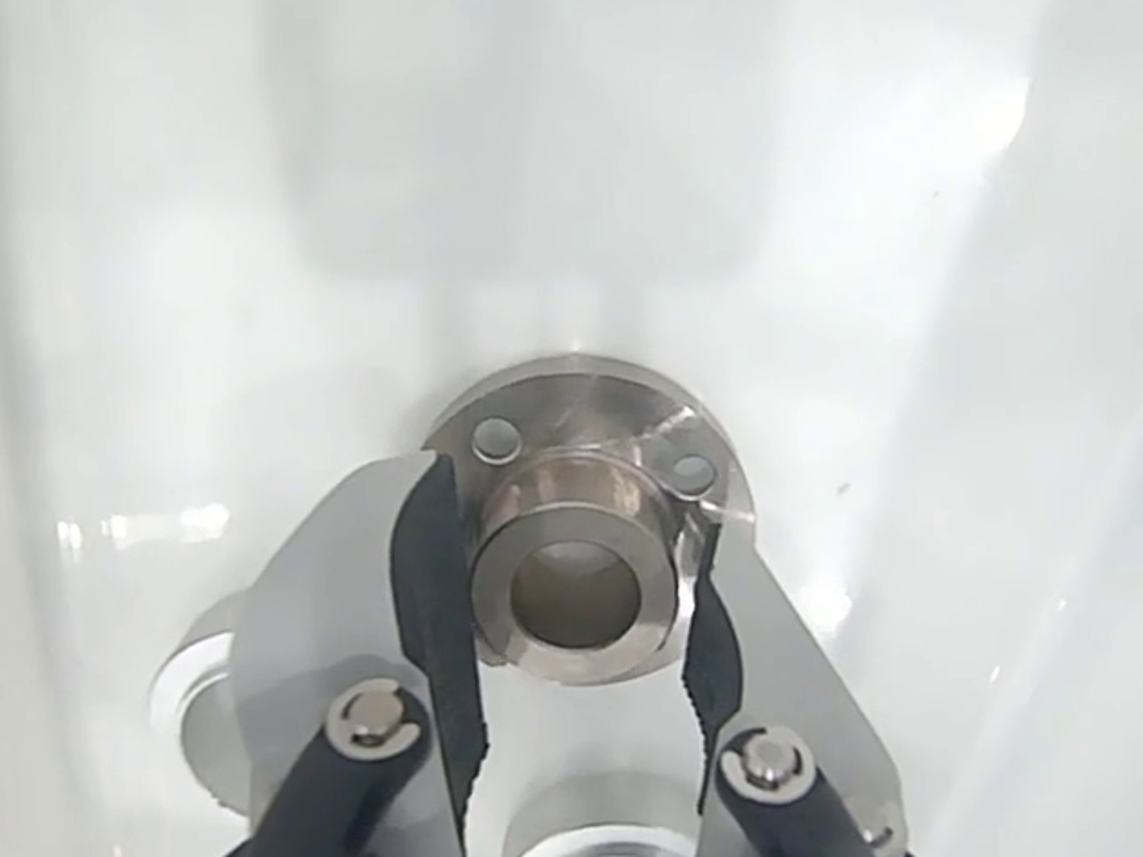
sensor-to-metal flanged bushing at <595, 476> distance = 12.5 cm
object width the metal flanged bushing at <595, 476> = 4.2 cm
